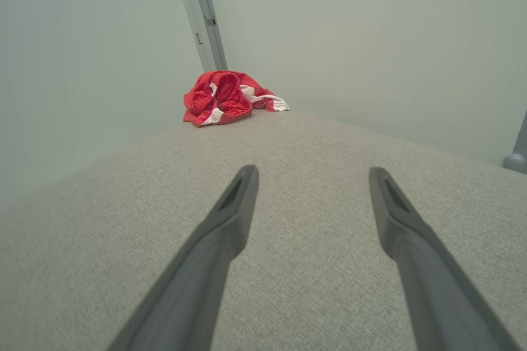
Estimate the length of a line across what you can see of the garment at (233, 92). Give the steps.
Actual size ≈ 9.5 cm
Opposite edges: (230, 71), (237, 119)
Apparent size = √((237 - 230)² + (119 - 71)²) = 49 px
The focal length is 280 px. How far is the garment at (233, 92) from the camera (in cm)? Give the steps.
Depth = focal length × actual size / apparent size = 280 × 9.5 / 49 = 54.3 cm
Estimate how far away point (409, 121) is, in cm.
68.7
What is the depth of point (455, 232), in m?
0.25
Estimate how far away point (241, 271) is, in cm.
23.9
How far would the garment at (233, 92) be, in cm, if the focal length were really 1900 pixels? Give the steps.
Depth = focal length × actual size / apparent size = 1900 × 9.5 / 49 = 368.4 cm
